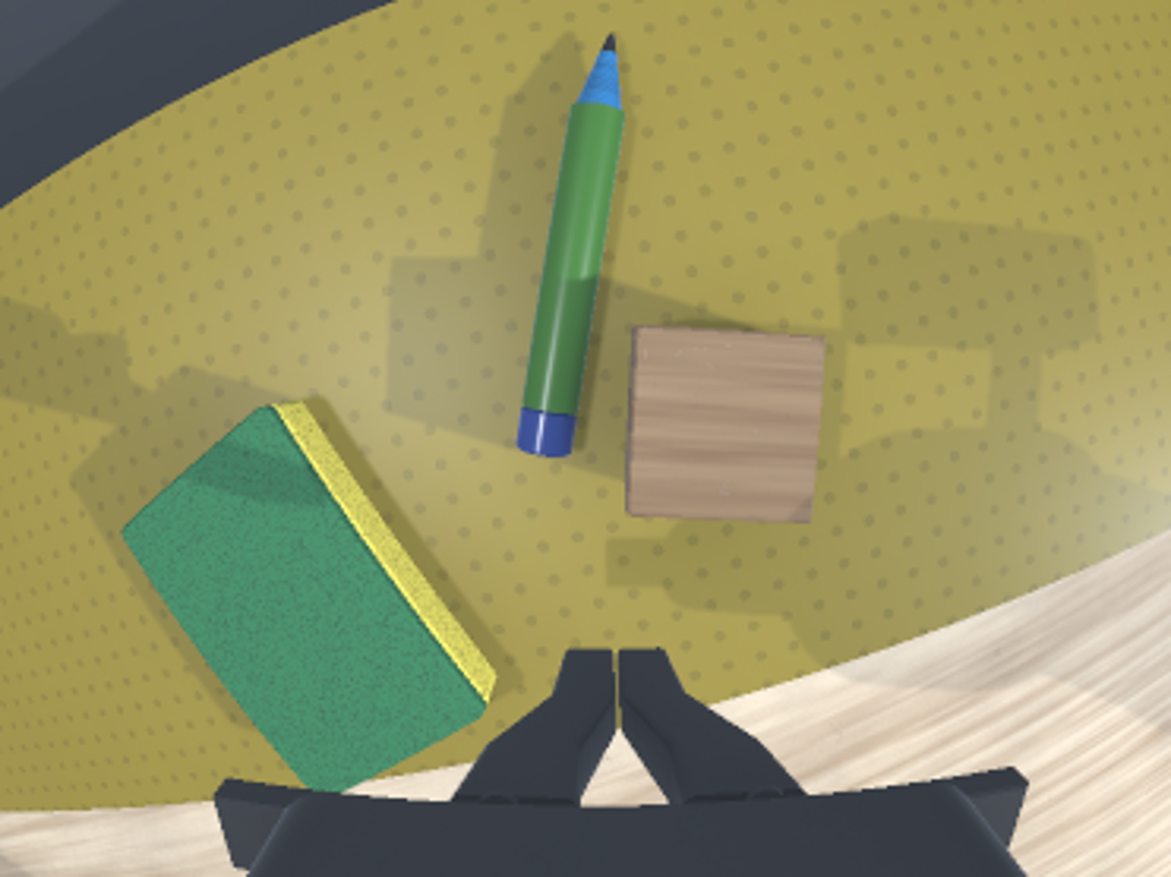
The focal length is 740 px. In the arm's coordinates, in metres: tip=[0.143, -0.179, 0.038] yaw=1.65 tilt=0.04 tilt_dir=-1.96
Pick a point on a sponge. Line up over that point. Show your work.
Sponge: at (307, 604)
Spot straight below the gripper: (615, 554)
Offset right in the image ≈ -0.093 m
Offset up in the image ≈ -0.011 m
Image right, in the arm's axes = (cos(yaw), sin(yaw)) = (cos(1.65), sin(1.65)) = (-0.079, 0.997)
Image up, in the arm's axes = (-sin(yaw), cos(yaw)) = (-0.997, -0.079)
Move = offset right × image right + offset up × image up = -0.093 × (-0.079, 0.997) + (-0.011) × (-0.997, -0.079) = (0.018, -0.092) m
Target = tip + move = (0.143, -0.179) + (0.018, -0.092) = (0.161, -0.271) m
Distance to move = √(0.018² + (-0.092)²) = 0.094 m
Lined up before the move (within 0.02 m)? 0.094 ≥ 0.02, so no
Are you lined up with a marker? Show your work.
Marker: at (572, 263)
Spot straight below the gripper: (615, 554)
Offset right in the image ≈ -0.013 m
Offset up in the image ≈ 0.088 m
Image right, in the arm's axes = (cos(yaw), sin(yaw)) = (cos(1.65), sin(1.65)) = (-0.079, 0.997)
Image up, in the arm's axes = (-sin(yaw), cos(yaw)) = (-0.997, -0.079)
Move = offset right × image right + offset up × image up = -0.013 × (-0.079, 0.997) + 0.088 × (-0.997, -0.079) = (-0.087, -0.020) m
Target = tip + move = (0.143, -0.179) + (-0.087, -0.020) = (0.056, -0.199) m
Distance to move = √((-0.087)² + (-0.020)²) = 0.089 m
Lined up (within 0.02 m)? 0.089 ≥ 0.02, so no
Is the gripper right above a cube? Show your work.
Cube: at (724, 424)
Spot straight below the gripper: (615, 554)
Offset right in the image ≈ 0.026 m
Offset up in the image ≈ 0.046 m
Image right, in the arm's axes = (cos(yaw), sin(yaw)) = (cos(1.65), sin(1.65)) = (-0.079, 0.997)
Image up, in the arm's axes = (-sin(yaw), cos(yaw)) = (-0.997, -0.079)
Move = offset right × image right + offset up × image up = 0.026 × (-0.079, 0.997) + 0.046 × (-0.997, -0.079) = (-0.048, 0.022) m
Target = tip + move = (0.143, -0.179) + (-0.048, 0.022) = (0.095, -0.157) m
Distance to move = √((-0.048)² + 0.022²) = 0.053 m
Lined up (within 0.02 m)? 0.053 ≥ 0.02, so no
